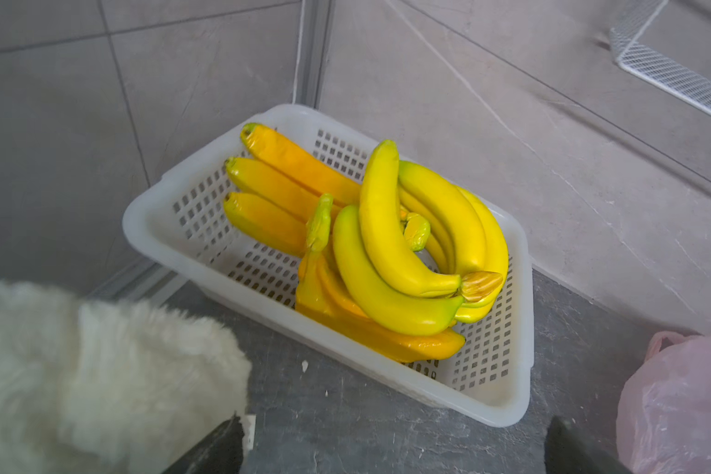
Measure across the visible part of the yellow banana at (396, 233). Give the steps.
Real span ≈ 13.1 cm
Edges: (365, 170), (428, 297)
Span in pixels = √((428 − 365)² + (297 − 170)²) = 142 px
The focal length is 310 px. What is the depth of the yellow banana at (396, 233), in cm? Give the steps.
Distance = focal length × real span ÷ span in pixels = 310 × 13.1 ÷ 142 = 28.6 cm
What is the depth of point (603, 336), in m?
0.495
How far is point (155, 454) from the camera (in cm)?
9.5
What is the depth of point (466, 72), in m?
0.433
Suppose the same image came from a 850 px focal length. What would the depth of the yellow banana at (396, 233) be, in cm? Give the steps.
Distance = focal length × real span ÷ span in pixels = 850 × 13.1 ÷ 142 = 78.4 cm
